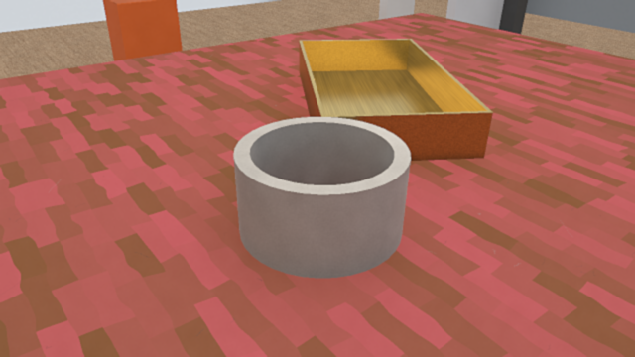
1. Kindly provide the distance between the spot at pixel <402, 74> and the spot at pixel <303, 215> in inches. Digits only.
13
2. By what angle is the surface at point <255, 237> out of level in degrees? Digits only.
90
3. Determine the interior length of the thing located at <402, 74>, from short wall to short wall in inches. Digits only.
8
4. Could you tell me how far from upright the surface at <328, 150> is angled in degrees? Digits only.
0
